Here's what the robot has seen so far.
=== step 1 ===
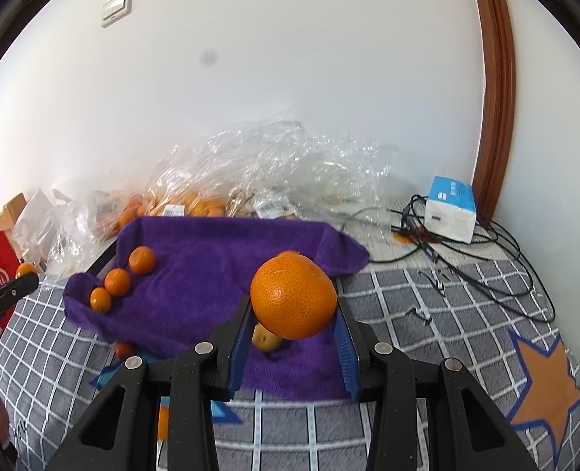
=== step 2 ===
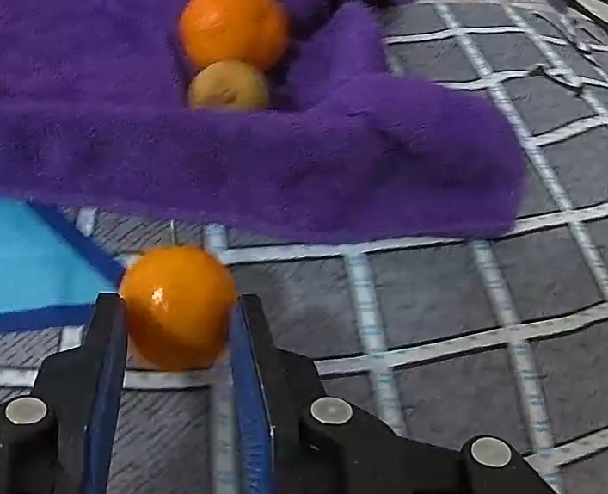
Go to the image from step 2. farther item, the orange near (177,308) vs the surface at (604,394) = surface at (604,394)
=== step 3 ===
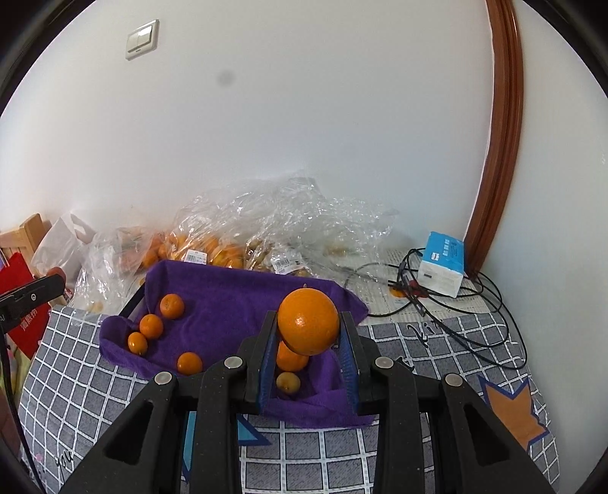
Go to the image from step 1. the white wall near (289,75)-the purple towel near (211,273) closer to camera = purple towel
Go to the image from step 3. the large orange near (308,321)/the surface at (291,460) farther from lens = surface at (291,460)
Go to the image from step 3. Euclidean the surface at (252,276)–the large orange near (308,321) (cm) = 28.5
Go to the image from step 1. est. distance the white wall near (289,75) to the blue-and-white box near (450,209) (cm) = 34.6
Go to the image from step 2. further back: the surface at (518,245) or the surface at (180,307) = surface at (518,245)
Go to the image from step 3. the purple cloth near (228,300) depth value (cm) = 35.8
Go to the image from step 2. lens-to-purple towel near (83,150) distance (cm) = 14.7
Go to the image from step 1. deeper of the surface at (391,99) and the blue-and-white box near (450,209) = surface at (391,99)
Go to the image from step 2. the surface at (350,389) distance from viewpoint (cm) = 13.7
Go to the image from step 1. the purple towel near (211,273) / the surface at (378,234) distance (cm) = 24.0
